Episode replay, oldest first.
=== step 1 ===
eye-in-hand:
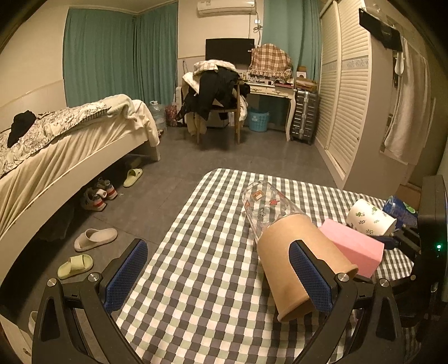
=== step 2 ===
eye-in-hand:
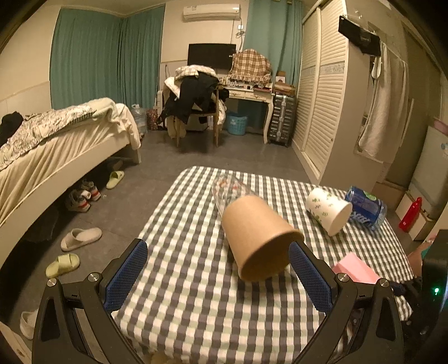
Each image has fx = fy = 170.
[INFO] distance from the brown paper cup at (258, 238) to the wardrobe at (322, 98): 180 cm.
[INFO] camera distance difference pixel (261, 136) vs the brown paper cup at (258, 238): 233 cm.
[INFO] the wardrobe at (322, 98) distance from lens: 130 cm.
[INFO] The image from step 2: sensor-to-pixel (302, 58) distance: 171 cm.
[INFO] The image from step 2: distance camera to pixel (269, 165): 170 cm.
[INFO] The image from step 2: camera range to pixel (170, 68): 228 cm.
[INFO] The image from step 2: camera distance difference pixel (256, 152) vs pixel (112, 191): 78 cm.
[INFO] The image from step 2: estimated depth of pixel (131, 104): 280 cm.
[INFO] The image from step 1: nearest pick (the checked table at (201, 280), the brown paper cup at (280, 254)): The brown paper cup.
